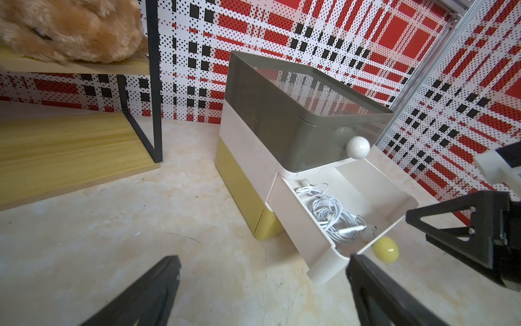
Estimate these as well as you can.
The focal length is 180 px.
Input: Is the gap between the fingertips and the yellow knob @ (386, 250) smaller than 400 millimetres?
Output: yes
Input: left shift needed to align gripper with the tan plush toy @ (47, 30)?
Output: yes
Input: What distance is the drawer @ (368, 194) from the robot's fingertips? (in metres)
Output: About 0.306 metres from the drawer @ (368, 194).
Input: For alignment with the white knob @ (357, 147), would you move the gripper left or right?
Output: Right, no doubt.
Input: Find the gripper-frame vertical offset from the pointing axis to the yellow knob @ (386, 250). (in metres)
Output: Shift 0.101 metres down.
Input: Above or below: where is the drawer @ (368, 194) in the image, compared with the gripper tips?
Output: In the image, the drawer @ (368, 194) is above the gripper tips.
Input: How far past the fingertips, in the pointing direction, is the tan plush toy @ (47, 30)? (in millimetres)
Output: Estimated 132 millimetres.
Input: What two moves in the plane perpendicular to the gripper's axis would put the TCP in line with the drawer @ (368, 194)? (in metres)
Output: Go 0.191 metres right and 0.113 metres down.
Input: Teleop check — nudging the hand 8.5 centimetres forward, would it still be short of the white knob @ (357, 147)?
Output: yes
